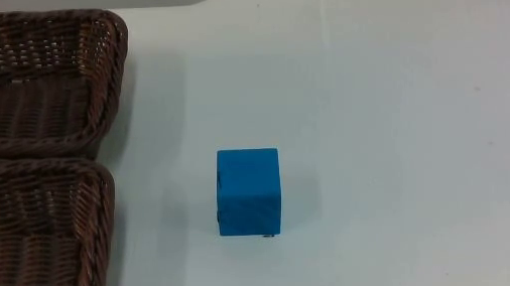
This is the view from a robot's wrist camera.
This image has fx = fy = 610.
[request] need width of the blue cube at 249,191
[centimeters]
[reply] Approximately 4.7 cm.
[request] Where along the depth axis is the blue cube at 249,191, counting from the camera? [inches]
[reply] Maybe 17.8 in.
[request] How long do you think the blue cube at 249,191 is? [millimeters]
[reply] Probably 67 mm.
